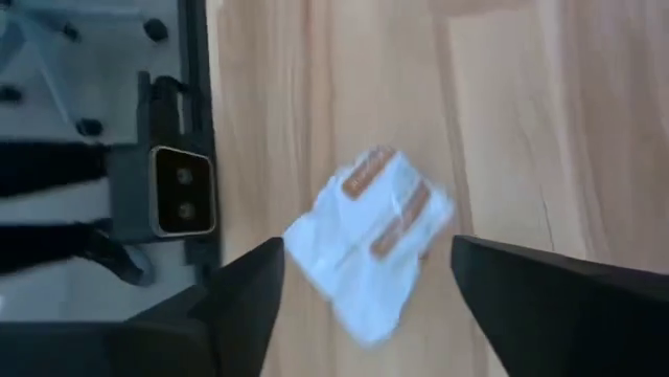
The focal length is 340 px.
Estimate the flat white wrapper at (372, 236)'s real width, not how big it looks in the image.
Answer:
8.2 centimeters
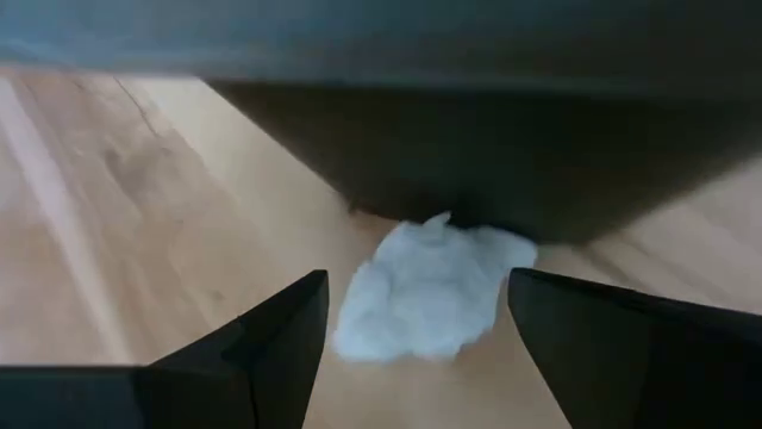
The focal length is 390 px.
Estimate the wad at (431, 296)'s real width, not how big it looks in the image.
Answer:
5.0 centimeters
